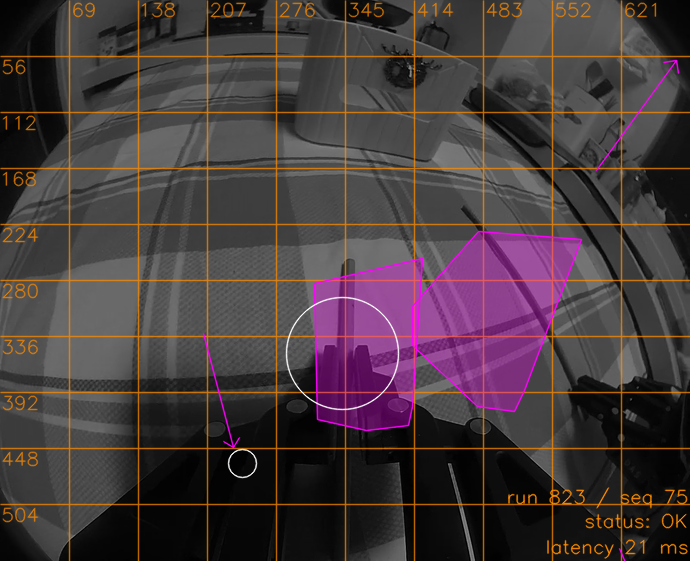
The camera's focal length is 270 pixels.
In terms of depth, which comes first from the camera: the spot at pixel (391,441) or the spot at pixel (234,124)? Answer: spot at pixel (391,441)
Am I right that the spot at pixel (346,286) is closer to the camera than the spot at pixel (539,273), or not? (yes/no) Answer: Yes.
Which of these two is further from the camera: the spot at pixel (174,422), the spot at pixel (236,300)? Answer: spot at pixel (236,300)
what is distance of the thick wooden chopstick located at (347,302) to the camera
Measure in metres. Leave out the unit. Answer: 0.144
